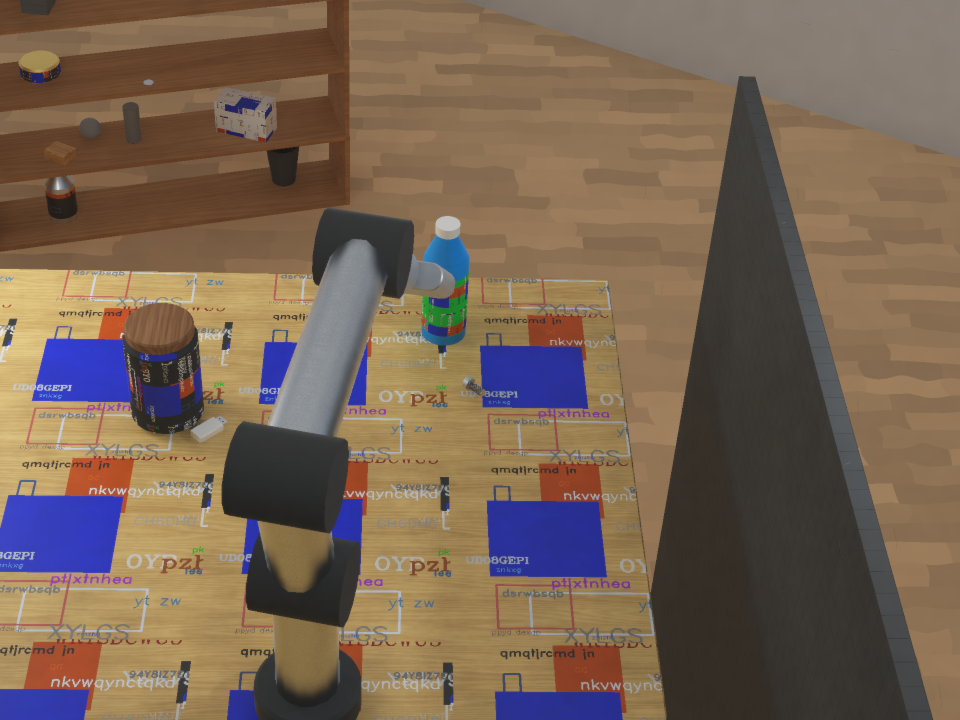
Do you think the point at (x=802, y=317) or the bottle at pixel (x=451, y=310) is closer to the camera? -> The point at (x=802, y=317).
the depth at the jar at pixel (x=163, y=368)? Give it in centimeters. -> Approximately 194 cm.
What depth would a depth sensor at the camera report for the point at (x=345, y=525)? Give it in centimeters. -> Approximately 192 cm.
